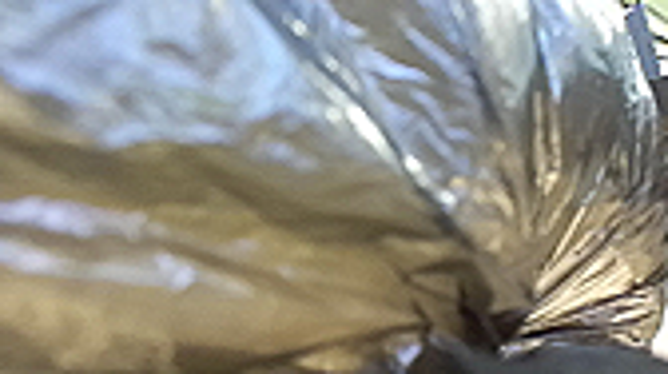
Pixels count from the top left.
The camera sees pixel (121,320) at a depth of 8 centimetres.
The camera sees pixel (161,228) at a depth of 8 centimetres.
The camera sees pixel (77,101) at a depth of 7 centimetres.
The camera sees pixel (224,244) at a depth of 9 centimetres.
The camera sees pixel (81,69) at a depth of 7 centimetres.
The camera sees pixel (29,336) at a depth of 7 centimetres.
